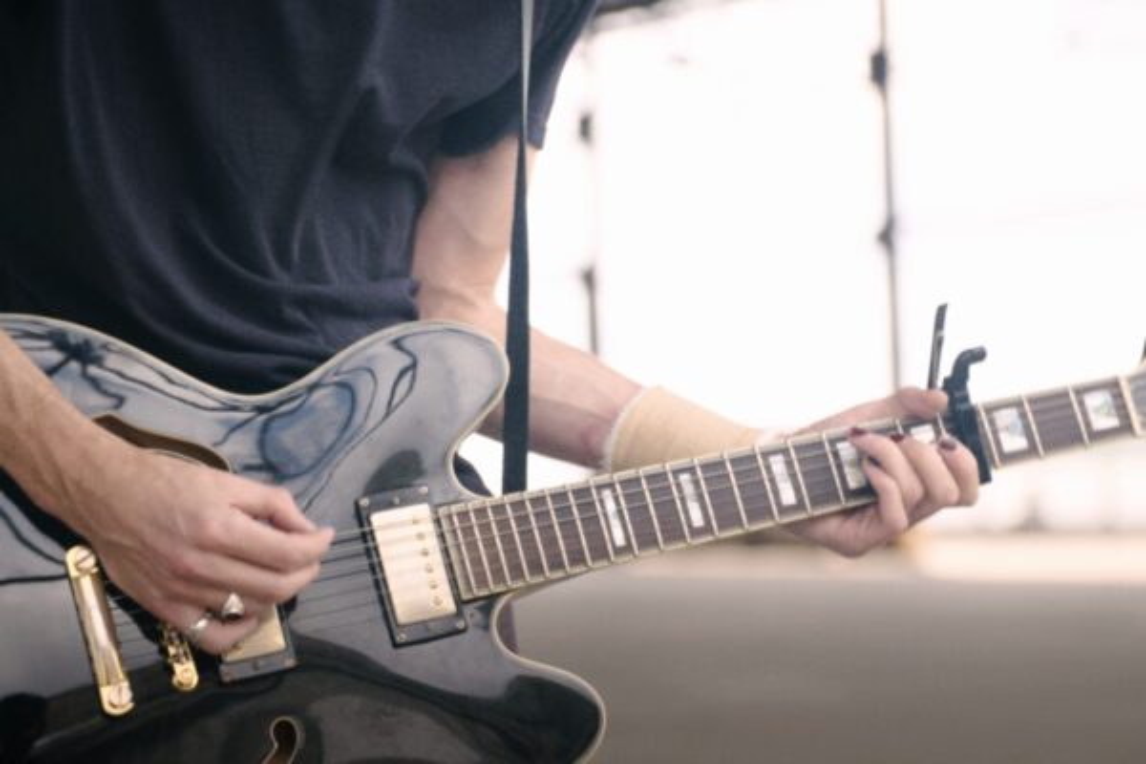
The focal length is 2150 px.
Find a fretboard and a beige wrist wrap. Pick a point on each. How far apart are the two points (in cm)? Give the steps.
Fretboard: at (742, 491), depth ≈ 131.4 cm
Beige wrist wrap: at (669, 432), depth ≈ 141.8 cm
Offset in the image plane ≈ 5.2 cm
Depth offset = 141.8 - 131.4 = 10.4 cm
Distance = sqrt(offset in the image plane^2 + depth offset^2) = sqrt(5.2^2 + 10.4^2) = 11.6 cm
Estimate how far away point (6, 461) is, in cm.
116.9
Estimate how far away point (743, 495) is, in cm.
131.5
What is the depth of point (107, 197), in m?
1.272
